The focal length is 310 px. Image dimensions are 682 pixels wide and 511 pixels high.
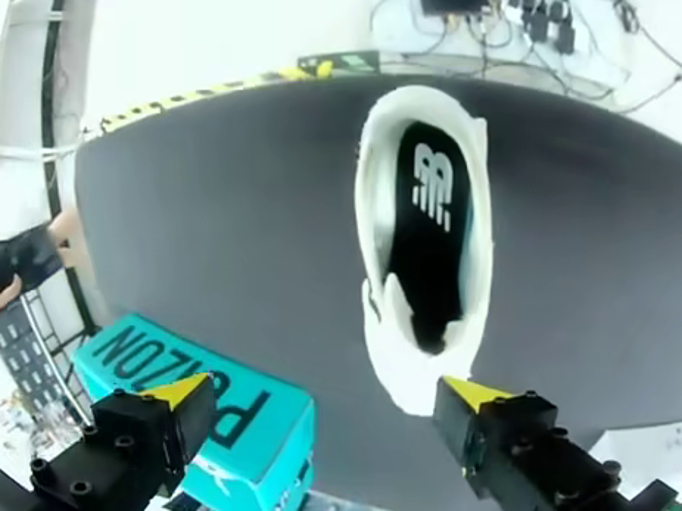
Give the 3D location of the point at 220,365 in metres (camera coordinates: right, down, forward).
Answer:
(-0.175, 0.161, 0.409)

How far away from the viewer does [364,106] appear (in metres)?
0.244

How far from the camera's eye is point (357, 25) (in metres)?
0.831

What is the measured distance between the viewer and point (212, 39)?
1005 millimetres

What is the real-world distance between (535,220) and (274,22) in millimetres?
1159

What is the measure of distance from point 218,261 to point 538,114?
1.216 feet

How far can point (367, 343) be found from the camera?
324 millimetres

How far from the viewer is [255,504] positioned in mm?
426

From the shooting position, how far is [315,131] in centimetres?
26.5

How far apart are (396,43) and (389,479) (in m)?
1.053

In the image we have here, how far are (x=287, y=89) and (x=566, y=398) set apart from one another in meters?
0.451

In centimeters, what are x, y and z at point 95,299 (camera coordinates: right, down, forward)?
(-215.5, 37.8, 209.0)

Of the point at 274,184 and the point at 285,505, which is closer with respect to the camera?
the point at 274,184

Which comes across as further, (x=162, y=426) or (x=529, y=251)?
(x=529, y=251)

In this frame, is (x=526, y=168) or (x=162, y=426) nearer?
(x=162, y=426)

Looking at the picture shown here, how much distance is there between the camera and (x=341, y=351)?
0.344 m

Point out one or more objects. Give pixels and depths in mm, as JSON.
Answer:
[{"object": "insole", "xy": [429, 217], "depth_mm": 216}]

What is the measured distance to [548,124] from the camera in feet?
0.641
